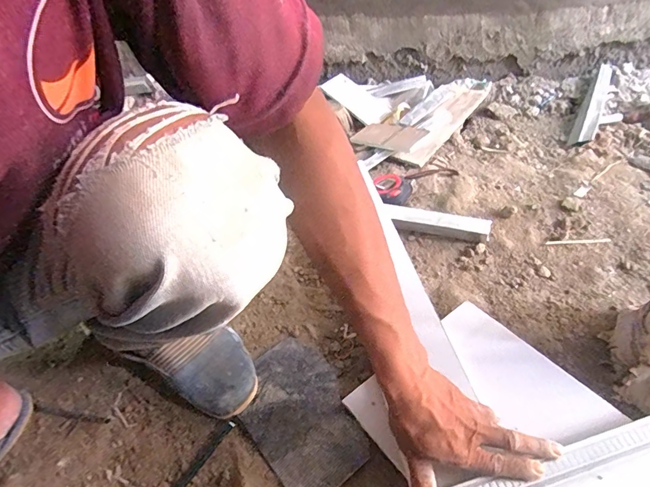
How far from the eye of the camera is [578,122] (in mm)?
927

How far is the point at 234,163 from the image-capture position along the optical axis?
0.241 m

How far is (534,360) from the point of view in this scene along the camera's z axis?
465 millimetres

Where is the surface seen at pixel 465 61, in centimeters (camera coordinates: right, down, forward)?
(37.4, -47.3, 110.0)

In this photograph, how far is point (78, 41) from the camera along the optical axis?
23.5 centimetres

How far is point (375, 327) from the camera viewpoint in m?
0.335

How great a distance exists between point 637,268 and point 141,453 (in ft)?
2.416

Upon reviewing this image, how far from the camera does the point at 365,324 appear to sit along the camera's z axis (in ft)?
1.101

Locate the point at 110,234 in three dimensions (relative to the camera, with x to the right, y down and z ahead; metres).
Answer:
(-0.101, -0.003, 0.217)

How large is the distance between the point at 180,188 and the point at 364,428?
0.356m

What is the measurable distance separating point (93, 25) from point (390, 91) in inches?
37.76

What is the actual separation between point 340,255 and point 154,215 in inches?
5.85

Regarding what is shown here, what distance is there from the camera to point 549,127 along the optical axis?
943 mm

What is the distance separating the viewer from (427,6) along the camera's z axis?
102.9 centimetres

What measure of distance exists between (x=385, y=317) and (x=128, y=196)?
8.16 inches

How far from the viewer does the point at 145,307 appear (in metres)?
0.251

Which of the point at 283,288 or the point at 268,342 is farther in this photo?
the point at 283,288

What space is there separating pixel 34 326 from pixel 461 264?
21.09 inches

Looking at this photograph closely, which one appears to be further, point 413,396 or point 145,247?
point 413,396

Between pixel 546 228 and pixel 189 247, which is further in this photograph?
pixel 546 228

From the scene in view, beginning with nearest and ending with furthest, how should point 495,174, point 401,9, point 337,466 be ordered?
point 337,466
point 495,174
point 401,9

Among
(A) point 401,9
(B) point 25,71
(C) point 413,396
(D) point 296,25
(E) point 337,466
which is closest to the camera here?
(B) point 25,71

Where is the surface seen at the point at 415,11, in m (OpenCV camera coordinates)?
(0.227, -0.557, 1.041)
